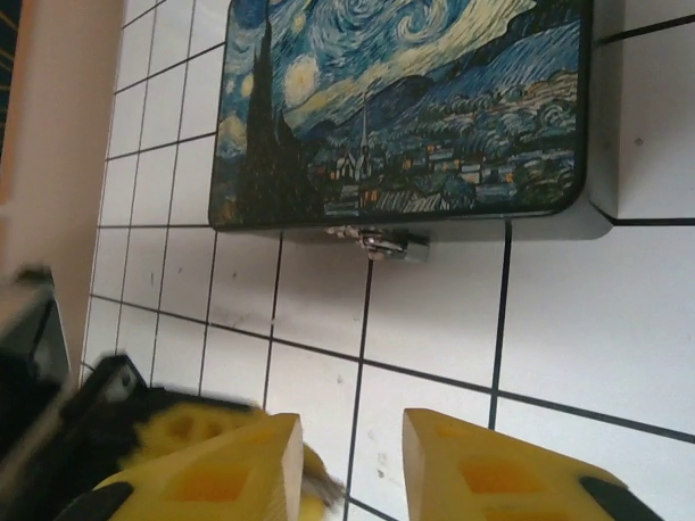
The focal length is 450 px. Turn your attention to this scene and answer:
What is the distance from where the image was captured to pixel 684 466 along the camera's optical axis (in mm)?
205

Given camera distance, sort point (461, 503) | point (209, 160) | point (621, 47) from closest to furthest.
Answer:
point (461, 503) → point (621, 47) → point (209, 160)

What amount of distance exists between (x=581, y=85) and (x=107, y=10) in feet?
2.568

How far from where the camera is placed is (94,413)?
0.519 feet

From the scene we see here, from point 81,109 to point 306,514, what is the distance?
73.8 centimetres

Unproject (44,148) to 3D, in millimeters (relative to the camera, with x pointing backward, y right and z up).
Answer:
(-651, -445, 165)

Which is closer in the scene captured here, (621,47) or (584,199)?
(584,199)

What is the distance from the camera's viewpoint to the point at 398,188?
218mm

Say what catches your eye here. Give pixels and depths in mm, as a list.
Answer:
- starry-night lid (410, 105): 218 mm
- padlock (394, 242): 267 mm

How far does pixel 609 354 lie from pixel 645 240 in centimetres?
6.0

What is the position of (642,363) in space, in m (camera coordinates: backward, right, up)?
(-0.219, 0.144, -0.050)

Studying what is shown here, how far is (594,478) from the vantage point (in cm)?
6.2

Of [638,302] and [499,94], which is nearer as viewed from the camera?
[499,94]

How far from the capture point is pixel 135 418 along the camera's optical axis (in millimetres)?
157

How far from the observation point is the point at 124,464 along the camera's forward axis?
15.2 centimetres

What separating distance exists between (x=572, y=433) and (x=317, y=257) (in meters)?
0.214

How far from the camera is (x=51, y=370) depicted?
0.445ft

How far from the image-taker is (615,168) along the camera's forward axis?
234 mm
